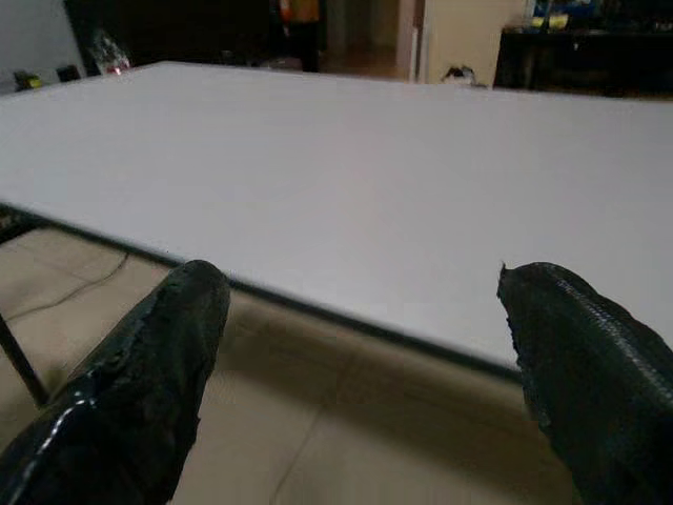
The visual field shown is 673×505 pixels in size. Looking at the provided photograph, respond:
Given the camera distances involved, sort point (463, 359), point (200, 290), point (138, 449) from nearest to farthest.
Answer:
point (138, 449) < point (200, 290) < point (463, 359)

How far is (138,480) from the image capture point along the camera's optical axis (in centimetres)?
6.3

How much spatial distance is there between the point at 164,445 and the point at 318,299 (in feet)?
0.678

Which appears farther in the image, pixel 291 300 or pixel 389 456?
pixel 389 456

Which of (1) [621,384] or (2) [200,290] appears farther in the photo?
(2) [200,290]

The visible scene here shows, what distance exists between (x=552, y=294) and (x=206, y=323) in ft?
0.220

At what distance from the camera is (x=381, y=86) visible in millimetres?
840

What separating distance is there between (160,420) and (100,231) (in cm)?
34.8

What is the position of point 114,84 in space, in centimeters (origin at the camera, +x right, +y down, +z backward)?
(-47.5, -34.7, -90.3)

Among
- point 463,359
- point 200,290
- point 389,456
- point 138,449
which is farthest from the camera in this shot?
point 389,456

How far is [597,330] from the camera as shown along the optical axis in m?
0.069

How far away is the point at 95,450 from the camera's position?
58 millimetres

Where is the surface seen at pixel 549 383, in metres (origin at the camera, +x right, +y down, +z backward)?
(0.041, 0.026, -0.081)

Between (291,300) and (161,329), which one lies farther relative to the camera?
(291,300)

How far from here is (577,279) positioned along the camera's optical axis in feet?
0.265

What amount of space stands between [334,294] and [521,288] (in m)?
0.191

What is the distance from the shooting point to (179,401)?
0.071m

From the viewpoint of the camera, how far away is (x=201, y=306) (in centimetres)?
8.3

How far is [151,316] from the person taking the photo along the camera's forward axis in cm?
7.1

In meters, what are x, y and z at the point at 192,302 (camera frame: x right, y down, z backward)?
(-0.027, 0.010, -0.080)

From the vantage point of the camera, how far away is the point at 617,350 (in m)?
0.065

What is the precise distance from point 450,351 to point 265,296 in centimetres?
12.7
